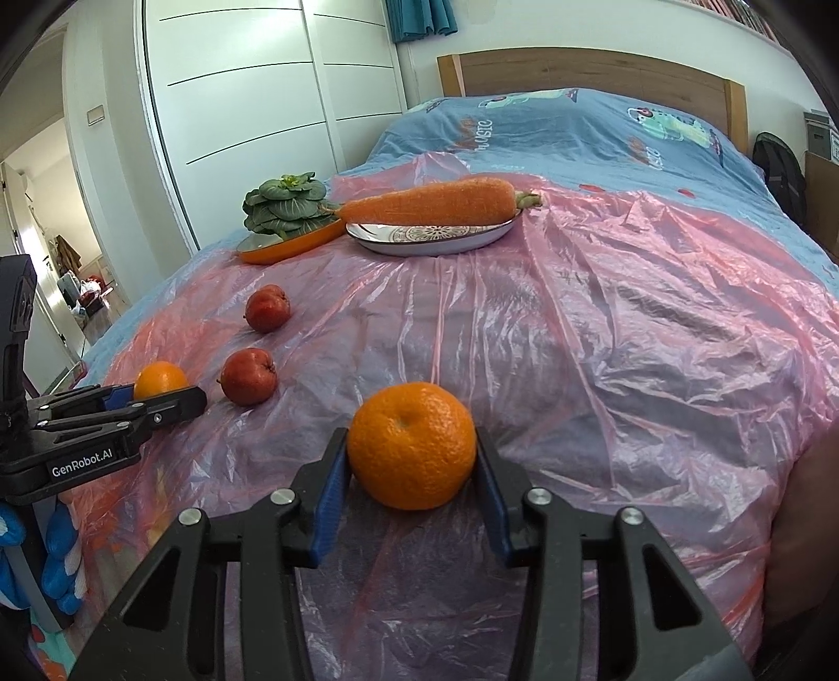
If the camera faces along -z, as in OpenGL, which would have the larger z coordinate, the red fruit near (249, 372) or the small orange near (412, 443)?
the small orange

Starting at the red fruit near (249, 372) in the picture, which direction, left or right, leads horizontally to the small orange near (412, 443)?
right

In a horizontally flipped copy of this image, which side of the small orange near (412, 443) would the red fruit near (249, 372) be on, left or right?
right

